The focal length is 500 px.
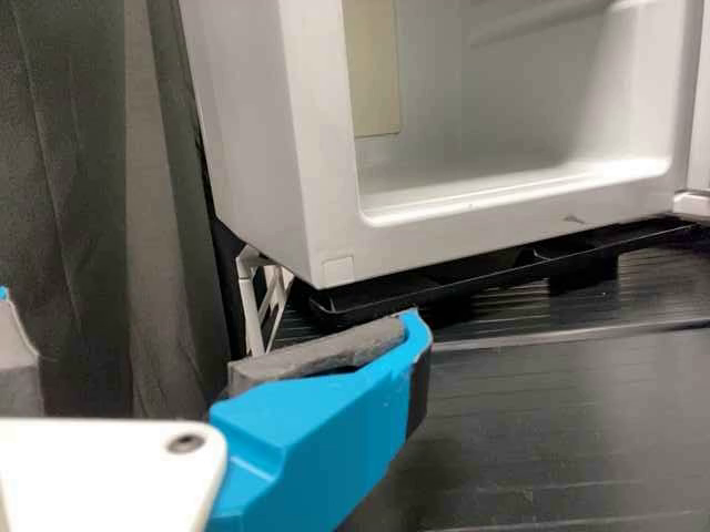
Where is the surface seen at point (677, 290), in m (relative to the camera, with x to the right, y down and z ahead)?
(0.224, 0.020, 0.345)

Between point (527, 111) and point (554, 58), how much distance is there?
2.43 inches

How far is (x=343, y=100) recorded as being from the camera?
0.892 feet

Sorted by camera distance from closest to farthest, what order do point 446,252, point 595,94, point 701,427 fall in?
1. point 701,427
2. point 446,252
3. point 595,94

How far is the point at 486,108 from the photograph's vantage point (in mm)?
594

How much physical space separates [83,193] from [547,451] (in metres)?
0.659

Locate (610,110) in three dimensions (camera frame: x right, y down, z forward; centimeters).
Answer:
(22.6, -13.3, 43.8)

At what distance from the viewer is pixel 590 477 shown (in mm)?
182

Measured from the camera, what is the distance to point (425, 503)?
178mm

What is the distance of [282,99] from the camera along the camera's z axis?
0.270 meters

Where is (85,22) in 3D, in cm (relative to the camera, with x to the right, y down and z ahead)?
(-33.0, -29.8, 62.3)

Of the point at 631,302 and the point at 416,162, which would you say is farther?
the point at 416,162

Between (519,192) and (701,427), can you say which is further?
(519,192)

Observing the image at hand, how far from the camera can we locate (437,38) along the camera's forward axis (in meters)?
0.601

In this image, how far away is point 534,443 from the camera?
0.203m

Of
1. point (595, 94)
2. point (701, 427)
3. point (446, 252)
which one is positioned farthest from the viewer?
point (595, 94)

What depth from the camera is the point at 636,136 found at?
0.419 meters

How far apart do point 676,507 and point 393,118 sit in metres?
0.530

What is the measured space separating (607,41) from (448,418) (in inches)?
14.64

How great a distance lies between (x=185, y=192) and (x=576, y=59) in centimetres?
48.5

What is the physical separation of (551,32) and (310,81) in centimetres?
33.4

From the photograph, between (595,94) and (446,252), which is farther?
(595,94)

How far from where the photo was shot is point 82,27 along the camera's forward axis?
623 mm
